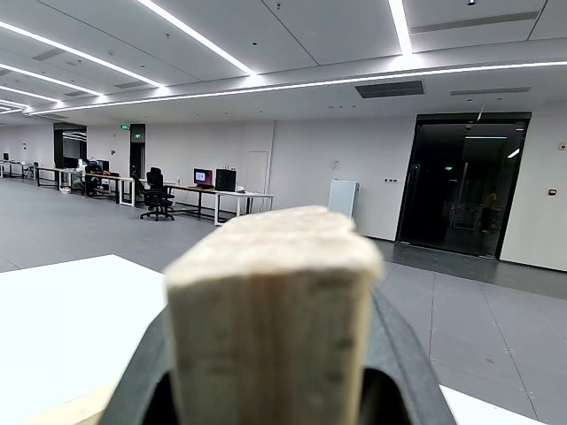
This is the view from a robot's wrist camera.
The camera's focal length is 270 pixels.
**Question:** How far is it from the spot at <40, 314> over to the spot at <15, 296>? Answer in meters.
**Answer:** Roughly 0.103m

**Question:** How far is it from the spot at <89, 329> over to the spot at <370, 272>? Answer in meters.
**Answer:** Roughly 0.510m

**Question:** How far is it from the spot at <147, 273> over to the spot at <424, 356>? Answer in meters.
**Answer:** Roughly 0.724m

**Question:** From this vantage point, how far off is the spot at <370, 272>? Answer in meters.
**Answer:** Roughly 0.051m

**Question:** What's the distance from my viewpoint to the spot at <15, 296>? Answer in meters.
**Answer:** Roughly 0.488m

